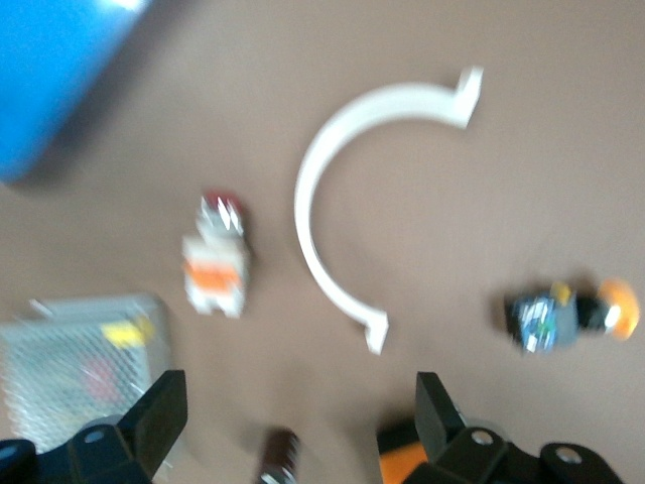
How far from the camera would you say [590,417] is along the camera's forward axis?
1.021 ft

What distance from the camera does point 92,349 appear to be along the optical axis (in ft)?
0.875

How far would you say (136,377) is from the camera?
27.0 cm

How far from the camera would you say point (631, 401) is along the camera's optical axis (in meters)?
0.308

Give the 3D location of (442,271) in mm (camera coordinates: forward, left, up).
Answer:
(294, -88, -19)

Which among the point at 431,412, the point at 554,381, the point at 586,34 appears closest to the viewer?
the point at 431,412

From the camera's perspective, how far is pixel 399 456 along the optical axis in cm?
28.6

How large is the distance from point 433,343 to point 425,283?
0.048m

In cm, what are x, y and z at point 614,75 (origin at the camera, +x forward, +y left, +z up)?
(27.0, -20.1, 11.9)

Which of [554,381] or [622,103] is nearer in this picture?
[622,103]

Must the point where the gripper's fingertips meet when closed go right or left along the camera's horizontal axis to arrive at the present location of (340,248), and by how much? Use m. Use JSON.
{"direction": "right", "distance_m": 0.021}

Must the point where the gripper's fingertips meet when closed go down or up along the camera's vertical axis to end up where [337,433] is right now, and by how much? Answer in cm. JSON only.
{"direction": "down", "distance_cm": 9.0}

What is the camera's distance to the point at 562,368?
305 millimetres

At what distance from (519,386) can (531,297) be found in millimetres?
74

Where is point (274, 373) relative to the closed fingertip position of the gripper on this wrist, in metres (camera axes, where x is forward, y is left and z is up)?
(0.145, 0.030, -0.039)

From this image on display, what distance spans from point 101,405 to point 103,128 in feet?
0.650

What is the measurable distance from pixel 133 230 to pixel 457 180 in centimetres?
24.3

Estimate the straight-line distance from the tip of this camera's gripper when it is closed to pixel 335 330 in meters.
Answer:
0.140

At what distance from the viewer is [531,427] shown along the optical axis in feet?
1.028

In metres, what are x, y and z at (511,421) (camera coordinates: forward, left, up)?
(0.313, -0.150, -0.142)

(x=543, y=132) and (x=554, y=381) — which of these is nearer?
(x=543, y=132)

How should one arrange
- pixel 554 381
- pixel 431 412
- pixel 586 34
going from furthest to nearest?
pixel 554 381 → pixel 586 34 → pixel 431 412

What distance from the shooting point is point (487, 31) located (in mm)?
268

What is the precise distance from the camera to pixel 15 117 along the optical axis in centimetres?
27.9

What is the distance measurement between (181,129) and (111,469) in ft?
0.798

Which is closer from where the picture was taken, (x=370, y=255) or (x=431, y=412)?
(x=431, y=412)

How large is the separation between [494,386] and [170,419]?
0.853ft
